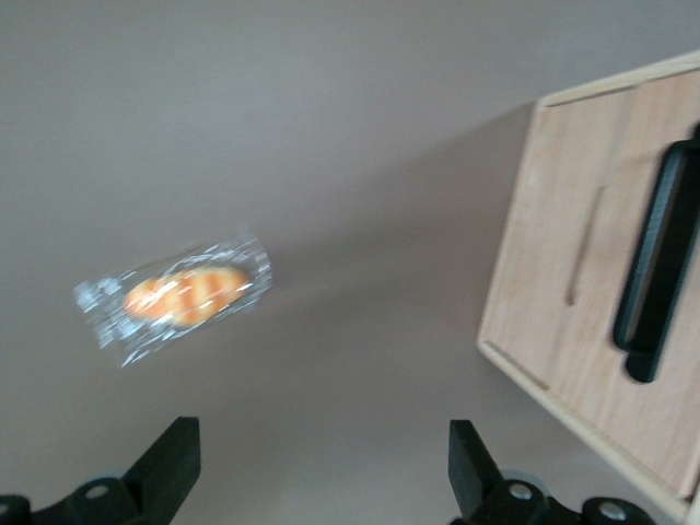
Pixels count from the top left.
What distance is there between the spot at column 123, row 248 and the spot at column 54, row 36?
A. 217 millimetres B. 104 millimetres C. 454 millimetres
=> A
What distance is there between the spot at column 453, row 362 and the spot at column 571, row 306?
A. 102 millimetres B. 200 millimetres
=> B
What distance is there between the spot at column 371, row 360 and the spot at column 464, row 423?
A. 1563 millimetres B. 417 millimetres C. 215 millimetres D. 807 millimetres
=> B
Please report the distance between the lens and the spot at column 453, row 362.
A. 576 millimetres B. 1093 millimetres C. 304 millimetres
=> A
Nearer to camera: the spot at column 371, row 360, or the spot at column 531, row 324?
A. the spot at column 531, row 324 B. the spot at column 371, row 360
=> A
